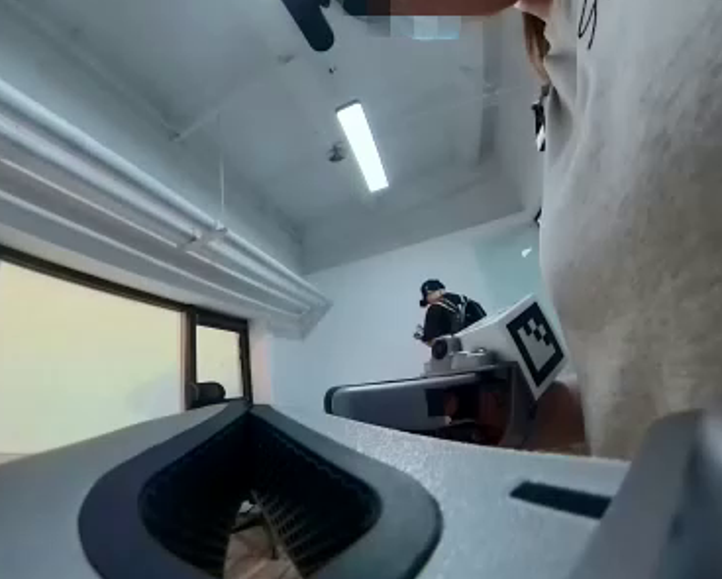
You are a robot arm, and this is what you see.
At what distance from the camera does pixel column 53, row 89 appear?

It's roughly 0.82 m from the lens.

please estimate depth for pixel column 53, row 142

Somewhere near 0.61 m.

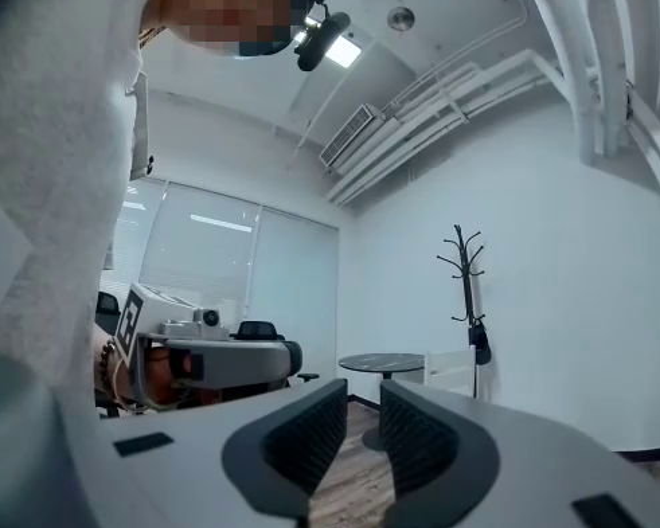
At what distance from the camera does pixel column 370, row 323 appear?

It's roughly 2.10 m from the lens.

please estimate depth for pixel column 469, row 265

Somewhere near 1.21 m.

